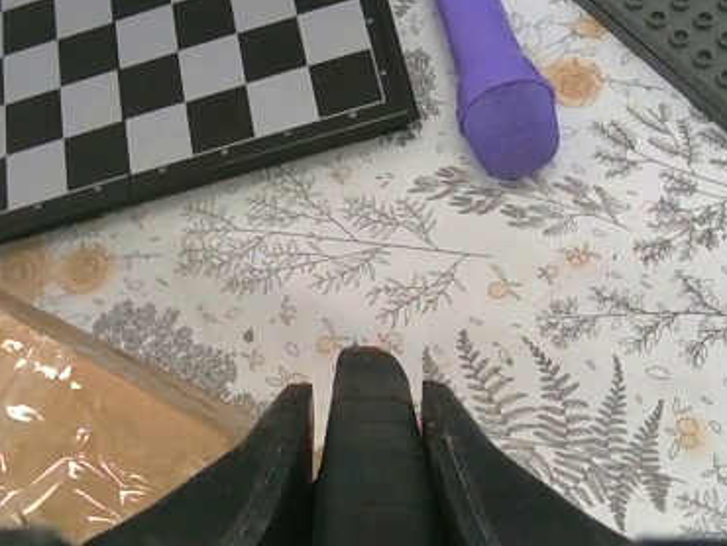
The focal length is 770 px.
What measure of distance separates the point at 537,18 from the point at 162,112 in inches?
8.41

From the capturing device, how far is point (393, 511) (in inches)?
4.01

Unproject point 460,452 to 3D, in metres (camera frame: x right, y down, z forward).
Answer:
(0.014, 0.025, 0.106)

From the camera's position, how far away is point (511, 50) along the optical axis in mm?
378

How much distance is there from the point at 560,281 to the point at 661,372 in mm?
62

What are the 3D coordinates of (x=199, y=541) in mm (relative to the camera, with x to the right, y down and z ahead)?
(-16, 27, 76)

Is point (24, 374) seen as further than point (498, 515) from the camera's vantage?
Yes

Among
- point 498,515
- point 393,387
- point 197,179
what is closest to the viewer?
point 498,515

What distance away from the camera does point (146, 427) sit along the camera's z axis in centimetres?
14.8

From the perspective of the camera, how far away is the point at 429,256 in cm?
39.0

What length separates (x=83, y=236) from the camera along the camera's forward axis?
435mm

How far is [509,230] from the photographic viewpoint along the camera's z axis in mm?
387

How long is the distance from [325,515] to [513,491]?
0.087 feet

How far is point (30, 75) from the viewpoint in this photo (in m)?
0.459

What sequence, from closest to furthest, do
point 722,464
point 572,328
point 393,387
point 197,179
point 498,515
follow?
point 498,515
point 393,387
point 722,464
point 572,328
point 197,179

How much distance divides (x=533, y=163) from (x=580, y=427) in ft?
0.418

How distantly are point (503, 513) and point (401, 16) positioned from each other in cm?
40.4

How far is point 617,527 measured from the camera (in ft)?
1.070

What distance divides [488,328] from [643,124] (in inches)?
5.28

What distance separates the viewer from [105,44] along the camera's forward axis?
0.456 metres

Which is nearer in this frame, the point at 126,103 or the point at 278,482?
the point at 278,482

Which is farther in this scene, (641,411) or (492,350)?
(492,350)

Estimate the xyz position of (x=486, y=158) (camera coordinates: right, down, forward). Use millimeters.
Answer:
(60, -56, 380)
